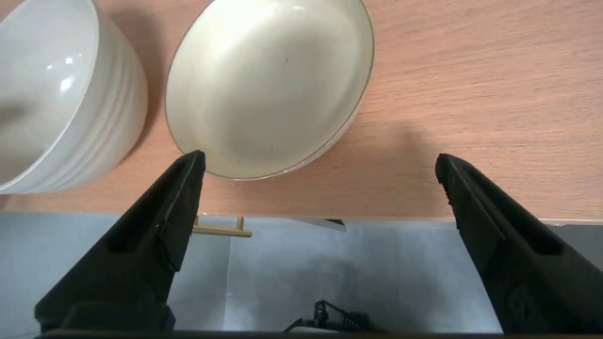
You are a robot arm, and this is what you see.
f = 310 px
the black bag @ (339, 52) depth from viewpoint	can't see any black bag
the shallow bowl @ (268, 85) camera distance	21 centimeters
